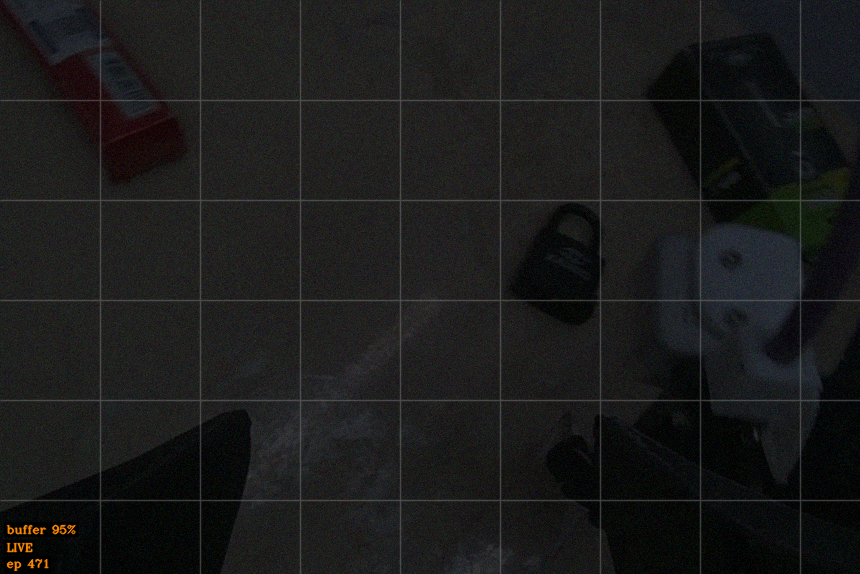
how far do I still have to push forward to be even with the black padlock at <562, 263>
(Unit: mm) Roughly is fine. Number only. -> 214
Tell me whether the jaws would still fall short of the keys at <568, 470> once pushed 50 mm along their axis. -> yes
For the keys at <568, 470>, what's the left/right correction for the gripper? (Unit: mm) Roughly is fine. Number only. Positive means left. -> -71
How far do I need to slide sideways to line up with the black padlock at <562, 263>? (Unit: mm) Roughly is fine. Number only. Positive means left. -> -83
